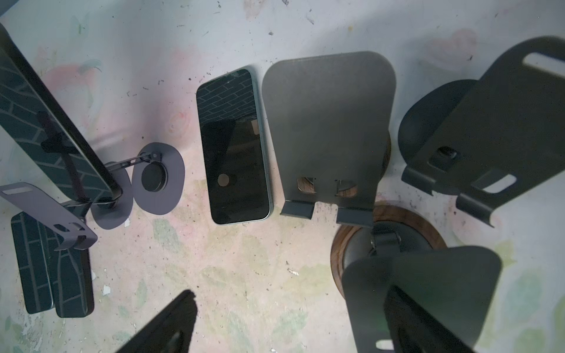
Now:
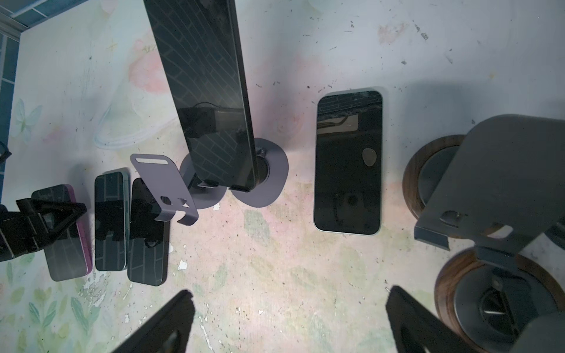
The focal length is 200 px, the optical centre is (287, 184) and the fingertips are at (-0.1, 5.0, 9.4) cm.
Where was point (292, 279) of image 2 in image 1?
[205, 280]
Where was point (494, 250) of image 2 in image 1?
[355, 208]
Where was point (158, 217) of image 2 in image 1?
[60, 247]
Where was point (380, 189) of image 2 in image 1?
[265, 170]
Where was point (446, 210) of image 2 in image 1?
[297, 178]
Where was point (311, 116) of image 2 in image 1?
[195, 109]
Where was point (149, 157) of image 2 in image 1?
[12, 187]
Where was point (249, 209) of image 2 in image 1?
[156, 218]
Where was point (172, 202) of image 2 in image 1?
[68, 229]
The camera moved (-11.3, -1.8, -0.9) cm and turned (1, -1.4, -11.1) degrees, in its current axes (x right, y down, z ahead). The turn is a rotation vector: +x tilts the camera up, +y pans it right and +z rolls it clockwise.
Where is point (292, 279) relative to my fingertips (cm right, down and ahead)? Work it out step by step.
Same point in image 1: (205, 280)
Lens distortion: small
With the camera's turn undone = (205, 280) rotated by (-1, 1.4, 11.1) degrees = (193, 266)
Shift in x = 193 - 292 = -99 px
Pixels from centre = 193 - 287 = -94 px
Depth = (focal length · move right - pixels from centre · move ahead) / shift = (200 · (-11.3) - (-94) · (-0.9)) / (-99) = (-2260 - 84.6) / (-99) = -2344.6 / (-99) = 23.7 cm
Right of the camera ≈ 0.6 cm
Down from the camera ≈ 10.5 cm
Offset = (right, down, depth) - fingertips = (0.6, 10.5, 23.7) - (-0.1, 5.0, 9.4) = (0.7, 5.5, 14.3) cm
Is that point where the fingertips would close? no
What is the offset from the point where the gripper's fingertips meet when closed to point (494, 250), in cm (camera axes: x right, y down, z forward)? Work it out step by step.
Same point in image 1: (355, 208)
Lens distortion: small
With the camera's turn undone = (355, 208) rotated by (-1, 1.4, 11.1) degrees = (354, 225)
Shift in x = 354 - 494 = -140 px
Pixels from centre = 354 - 287 = 67 px
Depth = (focal length · move right - pixels from centre · move ahead) / shift = (200 · (-11.3) - 67 · (-0.9)) / (-140) = (-2260 - (-60.3)) / (-140) = -2199.7 / (-140) = 15.7 cm
Right of the camera ≈ 16.4 cm
Down from the camera ≈ 4.8 cm
Offset = (right, down, depth) - fingertips = (16.4, 4.8, 15.7) - (-0.1, 5.0, 9.4) = (16.5, -0.2, 6.3) cm
Is that point where the fingertips would close? no
